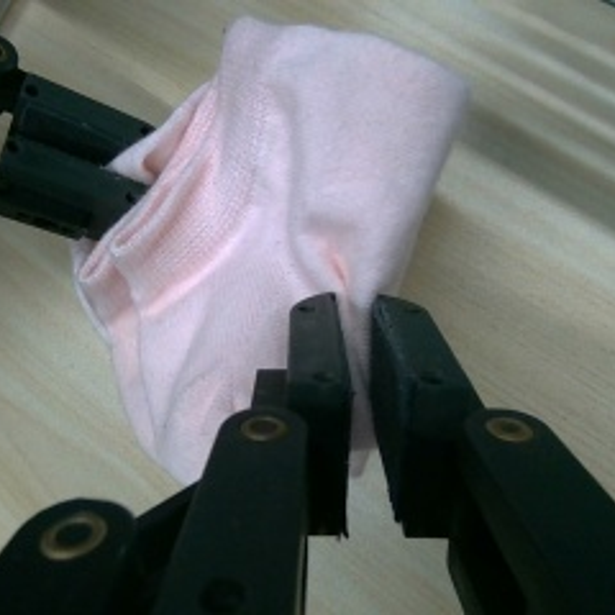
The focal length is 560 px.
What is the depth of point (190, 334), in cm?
10.8
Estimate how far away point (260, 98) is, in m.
0.101
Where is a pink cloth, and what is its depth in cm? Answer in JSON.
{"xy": [290, 162], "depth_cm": 10.0}
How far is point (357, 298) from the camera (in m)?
0.098
